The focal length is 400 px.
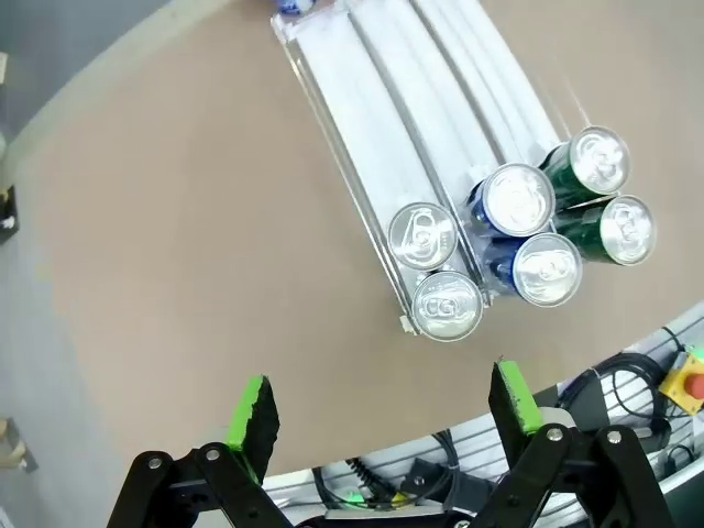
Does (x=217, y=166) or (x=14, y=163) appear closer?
(x=217, y=166)

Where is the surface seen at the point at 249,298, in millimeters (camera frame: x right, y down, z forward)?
(-116, 33, 444)

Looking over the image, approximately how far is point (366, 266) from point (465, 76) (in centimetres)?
23.3

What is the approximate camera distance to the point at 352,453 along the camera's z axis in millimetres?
437

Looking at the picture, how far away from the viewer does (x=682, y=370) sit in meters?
0.434

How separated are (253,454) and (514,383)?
8.7cm

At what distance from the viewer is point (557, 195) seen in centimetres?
31.0

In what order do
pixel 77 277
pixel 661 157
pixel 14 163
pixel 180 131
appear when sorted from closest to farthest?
1. pixel 661 157
2. pixel 180 131
3. pixel 77 277
4. pixel 14 163

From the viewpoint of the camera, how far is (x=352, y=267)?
1.381 ft

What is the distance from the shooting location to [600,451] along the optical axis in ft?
0.272

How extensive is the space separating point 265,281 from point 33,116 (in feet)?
7.042

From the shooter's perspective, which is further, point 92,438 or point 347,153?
point 92,438

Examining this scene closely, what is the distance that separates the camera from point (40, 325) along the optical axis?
5.081 feet

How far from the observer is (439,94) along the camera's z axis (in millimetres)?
388

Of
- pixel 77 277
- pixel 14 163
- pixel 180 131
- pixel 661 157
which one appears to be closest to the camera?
pixel 661 157

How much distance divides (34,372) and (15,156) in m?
1.188

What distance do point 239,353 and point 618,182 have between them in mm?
421

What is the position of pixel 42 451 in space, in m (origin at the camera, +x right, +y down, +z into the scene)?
(-1.880, 1.109, 1.714)

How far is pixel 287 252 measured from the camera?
0.432m

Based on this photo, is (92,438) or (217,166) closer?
(217,166)

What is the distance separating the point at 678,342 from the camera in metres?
0.485

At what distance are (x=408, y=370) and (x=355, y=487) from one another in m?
0.302

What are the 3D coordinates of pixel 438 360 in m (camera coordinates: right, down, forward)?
(0.093, 0.097, 0.412)
